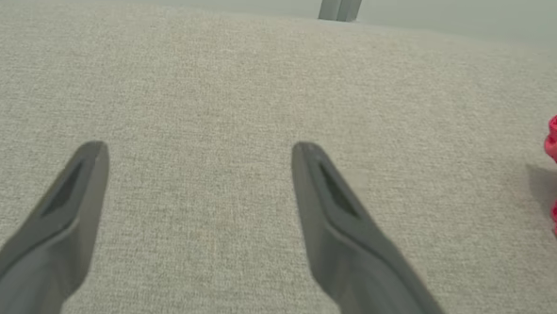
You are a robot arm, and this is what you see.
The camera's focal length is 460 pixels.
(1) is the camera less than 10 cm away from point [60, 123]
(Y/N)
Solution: N
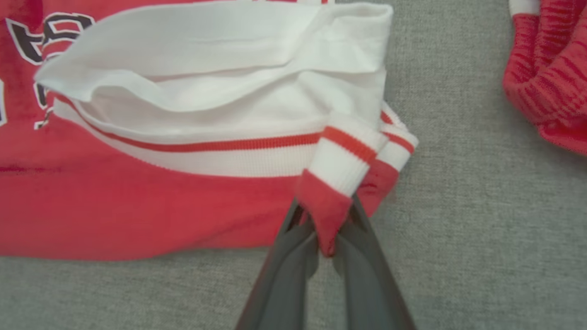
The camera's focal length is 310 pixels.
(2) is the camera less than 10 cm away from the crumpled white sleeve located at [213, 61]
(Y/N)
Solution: N
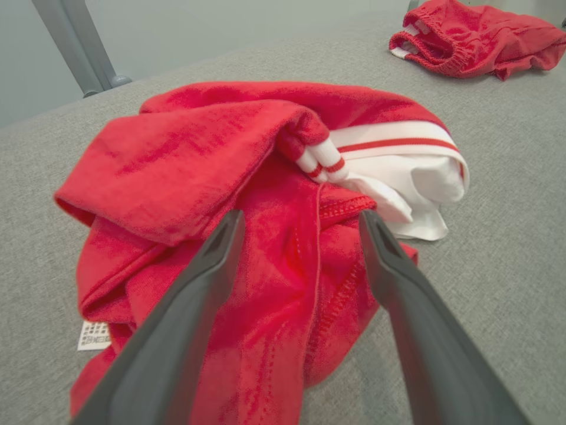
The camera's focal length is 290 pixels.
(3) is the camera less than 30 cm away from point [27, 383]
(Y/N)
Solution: Y
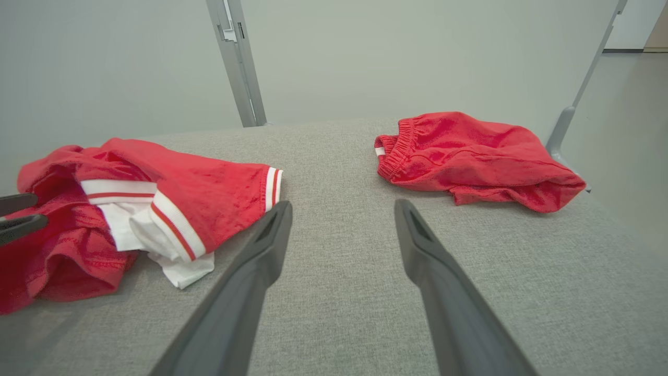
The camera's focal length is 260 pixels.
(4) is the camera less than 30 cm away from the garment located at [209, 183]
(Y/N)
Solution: Y
